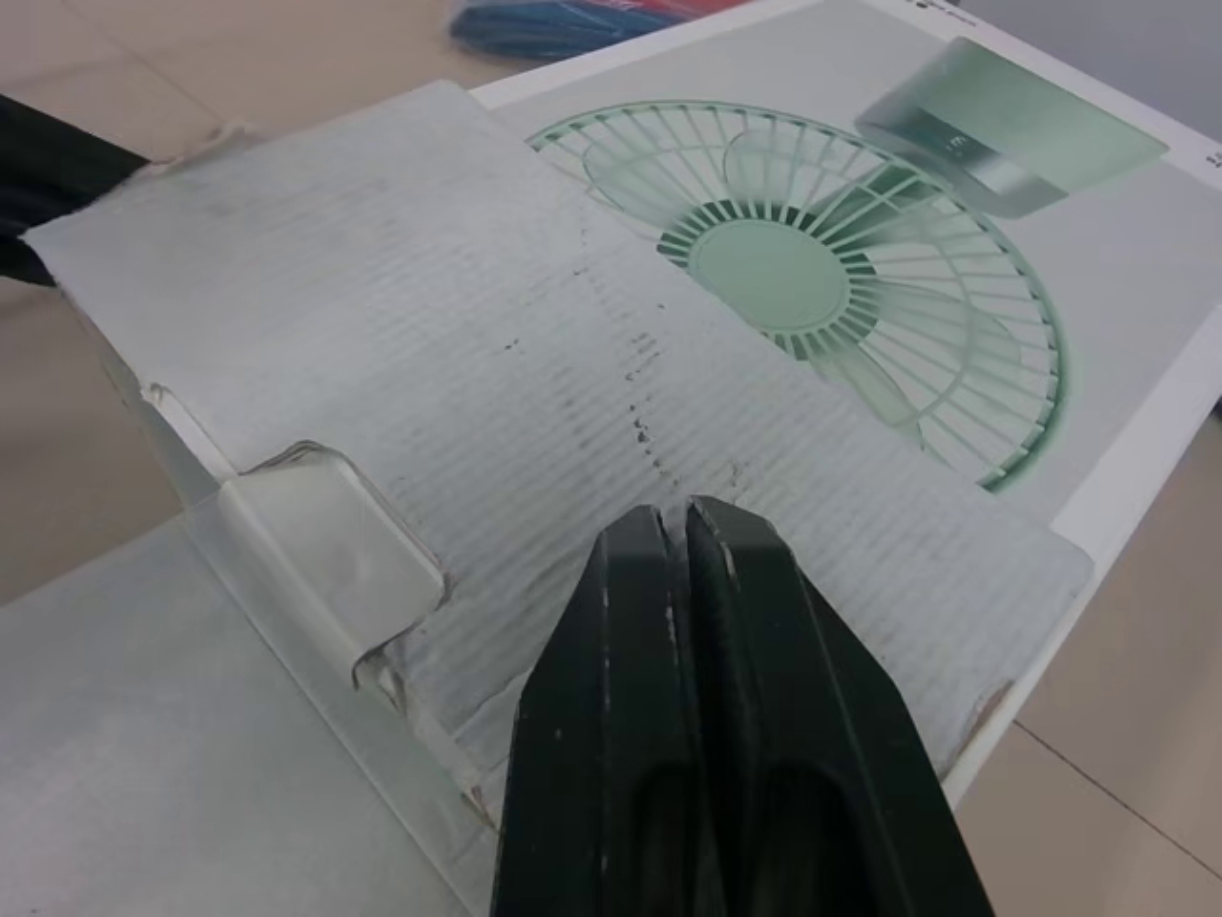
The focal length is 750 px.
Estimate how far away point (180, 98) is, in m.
0.325
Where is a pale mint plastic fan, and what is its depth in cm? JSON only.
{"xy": [837, 247], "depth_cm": 14.4}
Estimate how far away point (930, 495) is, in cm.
11.2
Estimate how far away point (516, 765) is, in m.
0.062
